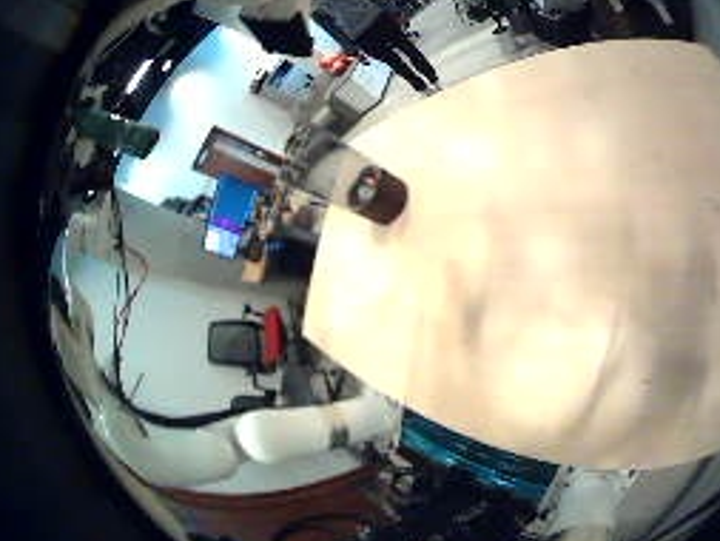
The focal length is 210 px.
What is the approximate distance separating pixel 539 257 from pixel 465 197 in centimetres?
16.9

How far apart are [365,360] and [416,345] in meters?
0.154

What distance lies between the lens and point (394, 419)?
16.63 inches

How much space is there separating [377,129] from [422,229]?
47.2 cm

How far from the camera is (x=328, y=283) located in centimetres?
66.7

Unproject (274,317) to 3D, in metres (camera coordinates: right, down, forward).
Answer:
(-0.744, 0.406, 1.859)

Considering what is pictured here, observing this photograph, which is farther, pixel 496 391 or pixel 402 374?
pixel 402 374

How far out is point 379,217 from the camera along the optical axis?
0.457 m

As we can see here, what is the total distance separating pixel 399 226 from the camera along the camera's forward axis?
455 millimetres

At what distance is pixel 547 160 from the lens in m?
0.208

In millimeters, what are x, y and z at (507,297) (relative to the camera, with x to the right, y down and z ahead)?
(200, 44, 248)

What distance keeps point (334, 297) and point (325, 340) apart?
0.128 m

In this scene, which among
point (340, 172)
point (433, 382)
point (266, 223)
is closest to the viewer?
point (433, 382)

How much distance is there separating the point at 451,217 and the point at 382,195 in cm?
14.7

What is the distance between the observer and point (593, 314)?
0.494ft

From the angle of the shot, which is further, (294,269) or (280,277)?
(280,277)

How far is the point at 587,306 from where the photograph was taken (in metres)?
0.158

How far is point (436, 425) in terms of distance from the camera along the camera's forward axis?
0.355 metres

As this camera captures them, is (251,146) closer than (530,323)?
No

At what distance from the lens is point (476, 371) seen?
0.269 m

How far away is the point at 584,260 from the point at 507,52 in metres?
2.070

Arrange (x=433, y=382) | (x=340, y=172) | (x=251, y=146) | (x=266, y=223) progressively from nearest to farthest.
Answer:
(x=433, y=382) < (x=340, y=172) < (x=266, y=223) < (x=251, y=146)

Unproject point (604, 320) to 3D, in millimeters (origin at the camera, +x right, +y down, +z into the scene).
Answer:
(270, 73, 138)
